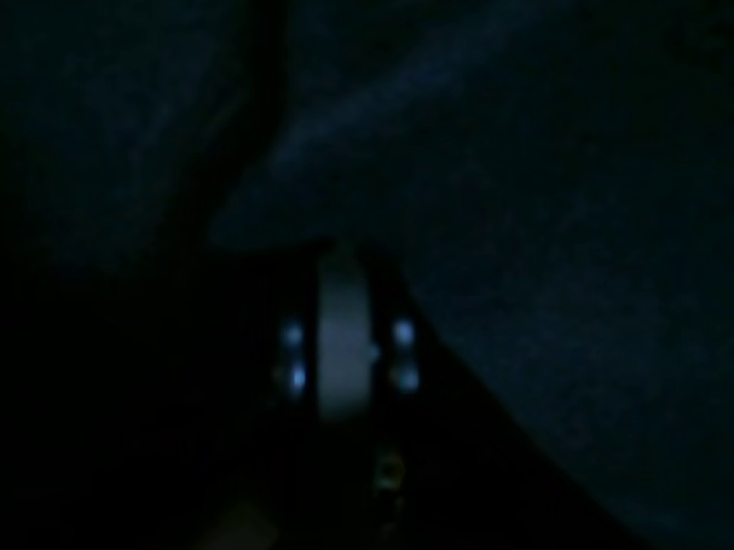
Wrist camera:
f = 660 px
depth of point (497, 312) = 11 cm.
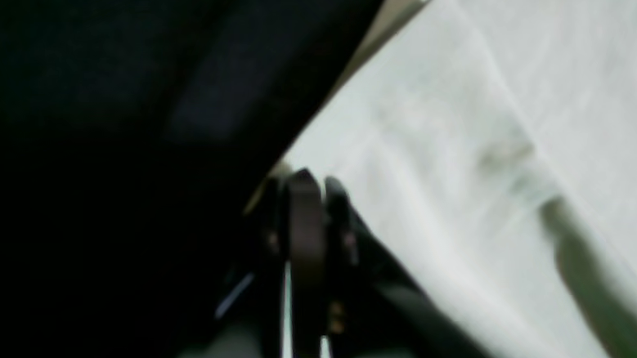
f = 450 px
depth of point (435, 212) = 14 cm.
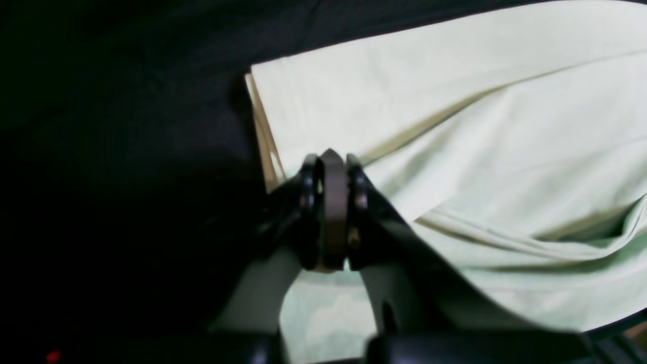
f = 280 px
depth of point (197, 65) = 16 cm.
